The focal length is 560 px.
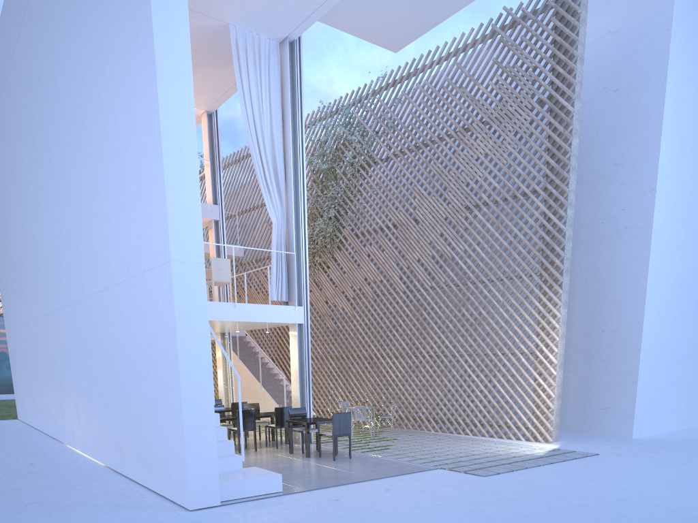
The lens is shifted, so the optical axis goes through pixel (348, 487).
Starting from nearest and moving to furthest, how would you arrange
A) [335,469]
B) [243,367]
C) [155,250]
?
1. [155,250]
2. [335,469]
3. [243,367]

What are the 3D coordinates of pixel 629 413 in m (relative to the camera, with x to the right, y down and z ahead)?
(3.04, -0.79, 6.07)

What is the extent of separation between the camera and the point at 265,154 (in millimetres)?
5261

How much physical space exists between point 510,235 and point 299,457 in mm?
3170

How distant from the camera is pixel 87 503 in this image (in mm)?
3527

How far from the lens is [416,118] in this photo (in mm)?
6313

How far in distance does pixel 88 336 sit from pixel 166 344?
6.13ft

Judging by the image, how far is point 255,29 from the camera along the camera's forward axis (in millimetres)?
4971

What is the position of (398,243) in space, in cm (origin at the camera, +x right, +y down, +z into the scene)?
(60, -295, 679)

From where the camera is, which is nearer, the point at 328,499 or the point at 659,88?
the point at 328,499

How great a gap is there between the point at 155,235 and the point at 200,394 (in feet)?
2.97

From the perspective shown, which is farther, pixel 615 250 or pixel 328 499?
pixel 615 250

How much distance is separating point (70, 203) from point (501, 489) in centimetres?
407

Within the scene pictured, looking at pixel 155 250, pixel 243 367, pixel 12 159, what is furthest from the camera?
pixel 243 367

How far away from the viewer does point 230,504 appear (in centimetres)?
346

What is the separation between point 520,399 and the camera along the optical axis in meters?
5.99

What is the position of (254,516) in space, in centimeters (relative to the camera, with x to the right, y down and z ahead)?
(-53, 17, 318)

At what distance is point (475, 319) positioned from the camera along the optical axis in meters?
6.23

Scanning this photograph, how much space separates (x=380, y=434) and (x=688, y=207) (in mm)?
4076

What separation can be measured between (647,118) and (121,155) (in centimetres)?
508

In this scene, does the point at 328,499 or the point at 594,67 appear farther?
the point at 594,67

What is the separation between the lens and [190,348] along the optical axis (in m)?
3.13

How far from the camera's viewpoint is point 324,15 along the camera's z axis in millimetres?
5141
